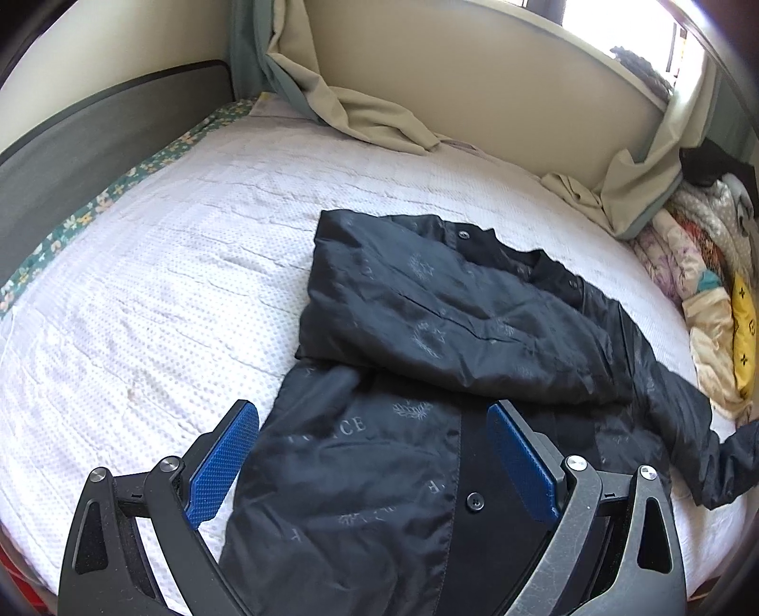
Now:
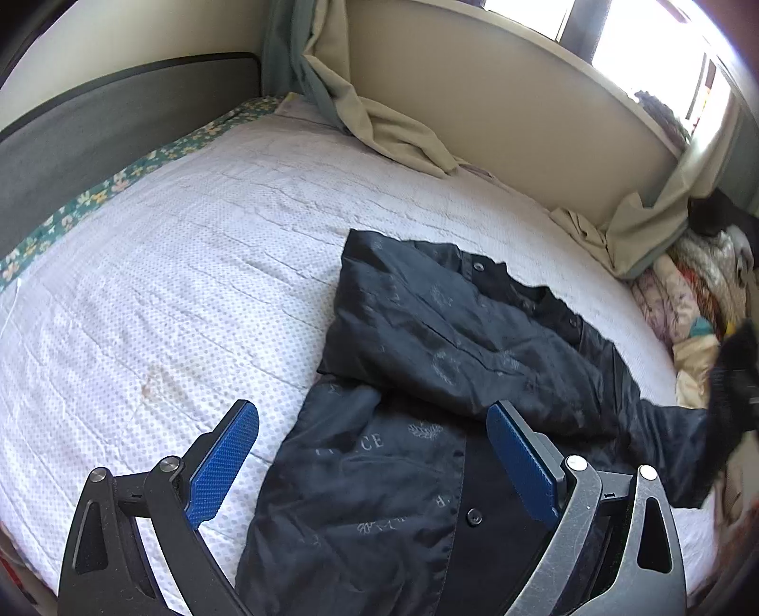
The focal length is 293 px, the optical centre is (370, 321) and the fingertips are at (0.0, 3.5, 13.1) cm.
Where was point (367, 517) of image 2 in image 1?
[350, 507]
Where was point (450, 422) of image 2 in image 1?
[441, 399]
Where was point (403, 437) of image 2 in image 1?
[388, 418]
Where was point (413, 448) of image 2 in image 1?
[400, 430]
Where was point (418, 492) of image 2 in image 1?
[406, 478]
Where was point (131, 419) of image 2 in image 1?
[119, 423]
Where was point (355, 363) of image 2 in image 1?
[328, 343]
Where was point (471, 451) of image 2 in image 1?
[468, 429]
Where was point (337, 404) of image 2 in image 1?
[312, 387]
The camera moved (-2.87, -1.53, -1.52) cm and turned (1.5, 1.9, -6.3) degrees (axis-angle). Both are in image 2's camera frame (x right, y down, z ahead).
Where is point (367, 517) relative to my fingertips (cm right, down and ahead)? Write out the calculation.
Match in image 1: (350, 507)
Lens distortion: too large to triangulate
Depth by eye ≈ 16.4 cm
Right of the camera ≈ -0.2 cm
Down from the camera ≈ 13.1 cm
Offset = (right, down, depth) - fingertips = (-0.2, 13.1, 16.4) - (0.0, 3.5, 13.1) = (-0.2, 9.6, 3.3) cm
Between the fingers? no
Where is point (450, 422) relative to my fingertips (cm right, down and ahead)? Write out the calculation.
Match in image 1: (441, 399)
Lens distortion: too large to triangulate
Depth by eye ≈ 24.0 cm
Right of the camera ≈ 7.1 cm
Down from the camera ≈ 8.9 cm
Offset = (right, down, depth) - fingertips = (7.1, 8.9, 24.0) - (0.0, 3.5, 13.1) = (7.1, 5.4, 10.9) cm
Between the fingers? no
